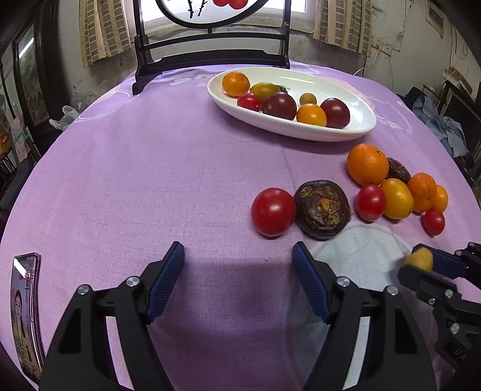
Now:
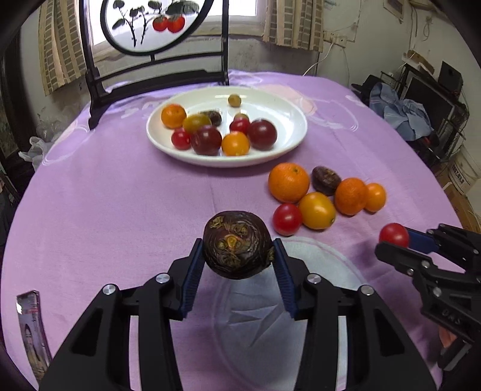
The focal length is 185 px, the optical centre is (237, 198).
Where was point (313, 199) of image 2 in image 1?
[394, 185]
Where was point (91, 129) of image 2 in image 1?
[134, 94]
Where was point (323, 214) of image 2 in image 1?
[404, 202]
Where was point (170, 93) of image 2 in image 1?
[226, 68]
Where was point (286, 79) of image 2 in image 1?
[341, 75]
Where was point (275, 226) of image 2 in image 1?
[359, 207]
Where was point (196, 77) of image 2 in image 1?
[253, 57]
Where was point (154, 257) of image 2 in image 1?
[210, 229]
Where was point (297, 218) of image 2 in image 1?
[382, 202]
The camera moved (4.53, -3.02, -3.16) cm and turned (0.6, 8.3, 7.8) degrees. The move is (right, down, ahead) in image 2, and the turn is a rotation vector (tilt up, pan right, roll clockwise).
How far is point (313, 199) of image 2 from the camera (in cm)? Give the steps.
Same point in image 1: (394, 185)
Lens distortion: too large to triangulate
Depth by eye ≈ 17.1 cm
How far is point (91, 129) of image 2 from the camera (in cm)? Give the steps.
Same point in image 1: (134, 94)
Lens distortion: too large to triangulate
Depth by eye ≈ 32.0 cm
